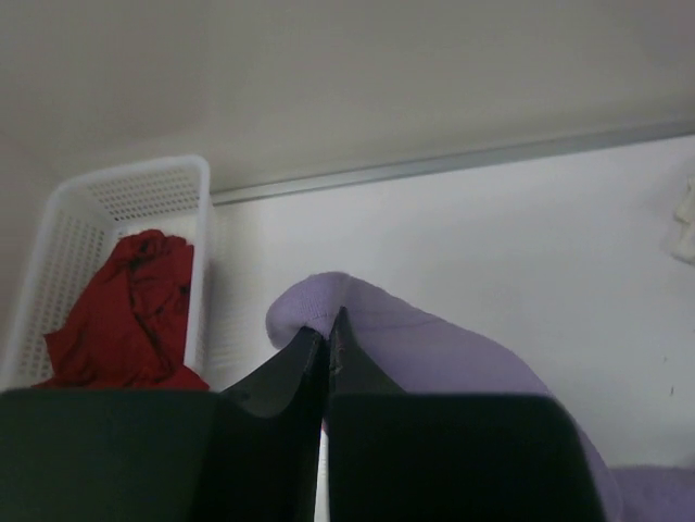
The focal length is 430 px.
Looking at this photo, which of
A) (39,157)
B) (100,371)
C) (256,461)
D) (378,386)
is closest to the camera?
(256,461)

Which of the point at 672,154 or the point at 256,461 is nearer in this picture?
the point at 256,461

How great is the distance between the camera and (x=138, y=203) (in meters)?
0.687

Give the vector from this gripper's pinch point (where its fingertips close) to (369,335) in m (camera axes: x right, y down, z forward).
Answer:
(0.015, 0.011, 0.019)

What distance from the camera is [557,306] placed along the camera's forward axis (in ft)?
1.831

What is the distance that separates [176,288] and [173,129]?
0.223 meters

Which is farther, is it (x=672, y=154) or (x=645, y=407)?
(x=672, y=154)

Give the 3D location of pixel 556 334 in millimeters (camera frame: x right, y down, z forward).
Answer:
(268, 89, 544)

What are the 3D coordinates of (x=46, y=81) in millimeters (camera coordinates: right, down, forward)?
(-361, -220, 505)

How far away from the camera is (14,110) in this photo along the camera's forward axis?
1.781ft

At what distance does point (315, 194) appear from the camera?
2.274ft

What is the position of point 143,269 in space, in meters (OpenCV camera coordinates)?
(-0.300, 0.006, 0.626)

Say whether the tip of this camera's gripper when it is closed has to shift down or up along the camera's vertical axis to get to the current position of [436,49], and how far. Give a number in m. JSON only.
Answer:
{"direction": "up", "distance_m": 0.274}

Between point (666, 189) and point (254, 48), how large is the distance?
0.589m

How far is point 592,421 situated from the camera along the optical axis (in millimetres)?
497

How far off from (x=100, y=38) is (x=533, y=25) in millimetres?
485

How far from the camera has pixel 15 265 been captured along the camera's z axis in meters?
0.582

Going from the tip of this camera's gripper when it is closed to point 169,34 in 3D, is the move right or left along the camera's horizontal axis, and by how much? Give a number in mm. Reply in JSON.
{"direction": "left", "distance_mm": 188}

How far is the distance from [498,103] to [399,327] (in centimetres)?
51.9

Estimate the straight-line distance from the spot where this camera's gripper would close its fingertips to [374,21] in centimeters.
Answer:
42.7

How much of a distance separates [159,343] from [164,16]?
1.269 feet

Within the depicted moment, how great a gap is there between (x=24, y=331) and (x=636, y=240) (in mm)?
833

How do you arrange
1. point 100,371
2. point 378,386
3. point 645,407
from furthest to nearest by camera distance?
point 100,371
point 645,407
point 378,386

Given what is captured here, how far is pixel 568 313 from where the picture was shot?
0.551m

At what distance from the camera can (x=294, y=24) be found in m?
0.462

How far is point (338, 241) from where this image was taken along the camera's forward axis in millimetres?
650
